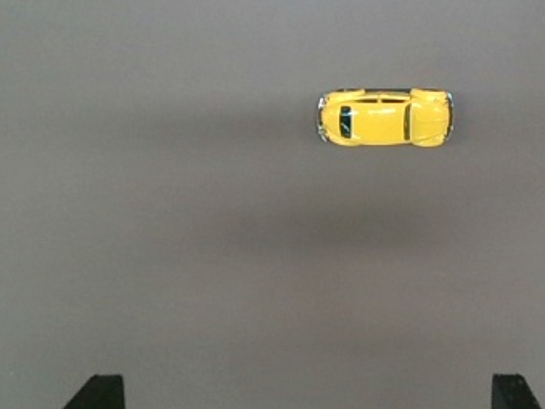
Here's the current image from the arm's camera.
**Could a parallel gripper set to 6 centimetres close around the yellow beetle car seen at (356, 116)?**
Yes.

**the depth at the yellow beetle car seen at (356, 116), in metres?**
Depth: 0.497 metres.

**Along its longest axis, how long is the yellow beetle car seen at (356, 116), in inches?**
Maybe 4.3 inches.

